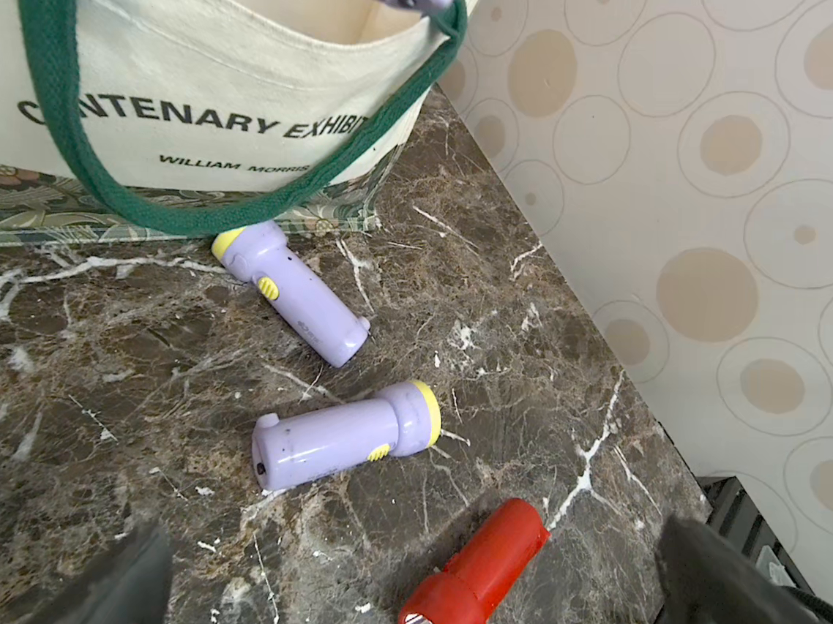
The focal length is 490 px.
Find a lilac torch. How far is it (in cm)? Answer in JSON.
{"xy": [315, 444], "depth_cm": 28.8}
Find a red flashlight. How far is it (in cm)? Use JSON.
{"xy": [452, 606], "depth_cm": 27.7}
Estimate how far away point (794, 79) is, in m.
0.48
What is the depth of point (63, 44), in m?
0.16
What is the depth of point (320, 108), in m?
0.22
